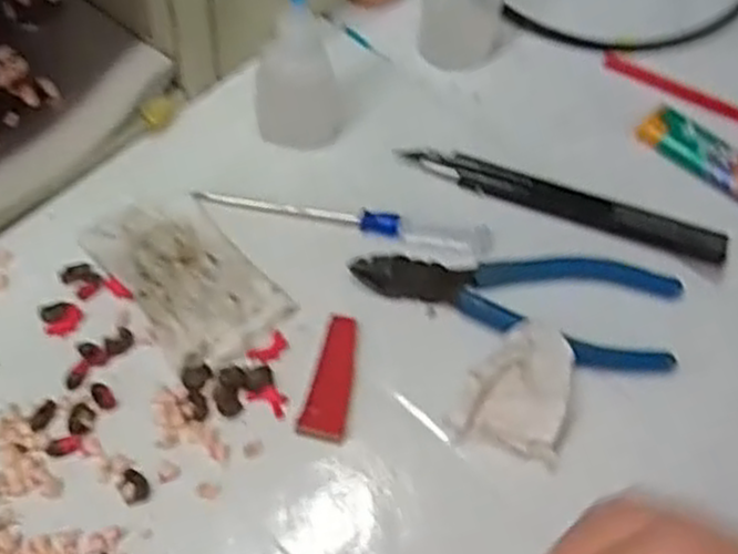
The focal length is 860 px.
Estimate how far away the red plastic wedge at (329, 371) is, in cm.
32.8
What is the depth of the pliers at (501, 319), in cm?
35.0
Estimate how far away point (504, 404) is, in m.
0.312
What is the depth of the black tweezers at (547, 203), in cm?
37.6
